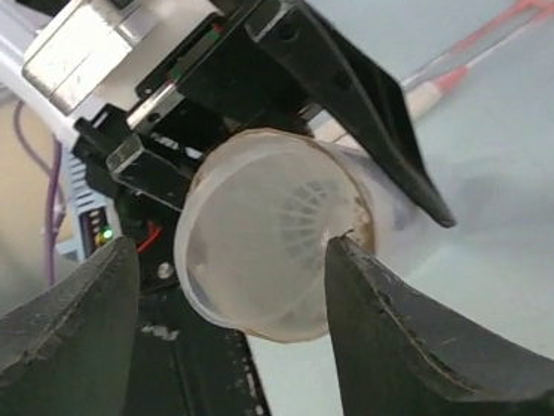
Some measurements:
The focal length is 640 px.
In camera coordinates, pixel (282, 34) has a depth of 9.5 in.
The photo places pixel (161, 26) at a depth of 9.7 in.
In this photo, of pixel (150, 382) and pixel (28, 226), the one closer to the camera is pixel (150, 382).
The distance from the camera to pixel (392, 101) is 11.6 in.
